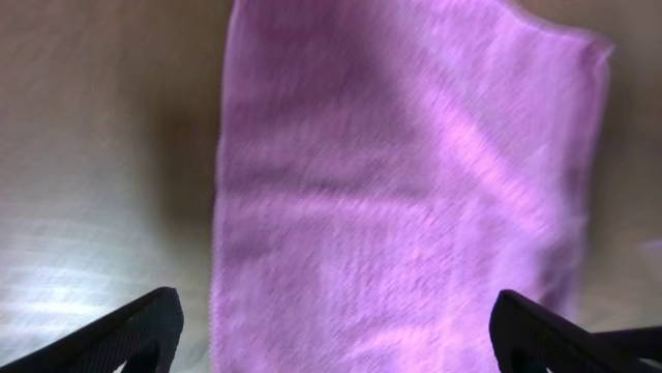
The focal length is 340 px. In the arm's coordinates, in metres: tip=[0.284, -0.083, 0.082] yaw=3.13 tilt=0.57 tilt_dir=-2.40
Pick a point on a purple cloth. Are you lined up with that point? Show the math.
Purple cloth: at (412, 107)
Going straight down, the gripper lands at: (257, 237)
Error right in the picture ≈ 0.095 m
Error up in the picture ≈ 0.075 m
Picture right, in the arm's axes = (cos(yaw), sin(yaw)) = (cos(3.13), sin(3.13)) = (-1.000, 0.012)
Picture up, in the arm's axes = (-sin(yaw), cos(yaw)) = (-0.012, -1.000)
Move = error right · picture right + error up · picture up = 0.095 · (-1.000, 0.012) + 0.075 · (-0.012, -1.000) = (-0.096, -0.074) m
Goal = tip + move = (0.284, -0.083) + (-0.096, -0.074) = (0.188, -0.157) m
Length of the move = √((-0.096)² + (-0.074)²) = 0.121 m
Lined up (within 0.02 m)? 0.121 ≥ 0.02, so no
